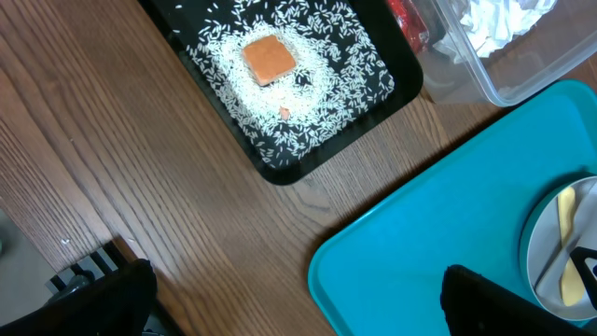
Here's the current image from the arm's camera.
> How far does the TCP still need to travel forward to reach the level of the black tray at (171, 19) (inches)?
10
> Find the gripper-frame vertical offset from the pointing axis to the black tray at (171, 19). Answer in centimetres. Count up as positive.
7
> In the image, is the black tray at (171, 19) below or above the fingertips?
above
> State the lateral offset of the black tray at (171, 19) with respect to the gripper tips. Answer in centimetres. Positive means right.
-12
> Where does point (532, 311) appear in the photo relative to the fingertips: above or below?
below
